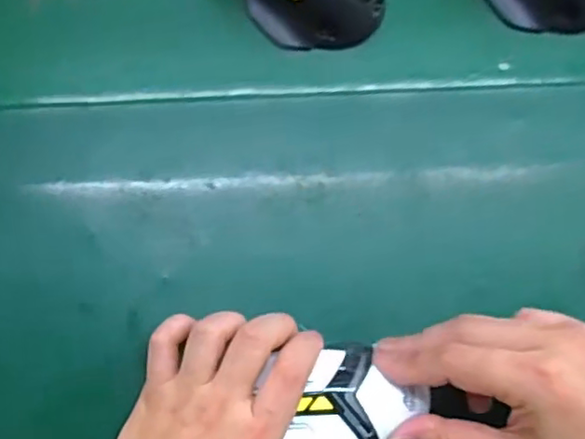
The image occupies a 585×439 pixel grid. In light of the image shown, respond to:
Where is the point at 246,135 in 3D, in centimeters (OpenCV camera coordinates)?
(-3.2, -4.9, 39.5)

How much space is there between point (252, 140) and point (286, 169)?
0.028 meters

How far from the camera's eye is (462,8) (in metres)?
0.454

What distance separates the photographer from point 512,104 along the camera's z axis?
0.431m

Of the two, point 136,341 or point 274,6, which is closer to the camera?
point 136,341

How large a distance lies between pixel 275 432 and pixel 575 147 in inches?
10.20

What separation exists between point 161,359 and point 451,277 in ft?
0.605

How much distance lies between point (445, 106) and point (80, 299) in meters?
0.257

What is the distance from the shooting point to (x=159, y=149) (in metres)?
0.387

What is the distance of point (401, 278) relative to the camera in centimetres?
39.0

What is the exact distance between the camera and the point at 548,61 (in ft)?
1.507

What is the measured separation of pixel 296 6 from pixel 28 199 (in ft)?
0.670

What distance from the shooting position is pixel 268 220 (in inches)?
15.19

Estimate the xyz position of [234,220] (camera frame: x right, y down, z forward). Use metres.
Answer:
(-0.039, 0.002, 0.383)

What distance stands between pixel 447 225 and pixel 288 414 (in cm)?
15.9

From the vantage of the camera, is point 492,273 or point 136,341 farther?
point 492,273

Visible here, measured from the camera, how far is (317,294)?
385 millimetres

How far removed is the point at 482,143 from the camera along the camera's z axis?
0.423 metres

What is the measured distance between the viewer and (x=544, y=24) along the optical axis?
0.450m

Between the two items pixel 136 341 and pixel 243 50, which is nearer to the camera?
pixel 136 341

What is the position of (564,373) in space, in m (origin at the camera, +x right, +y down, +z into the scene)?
(0.126, 0.077, 0.314)
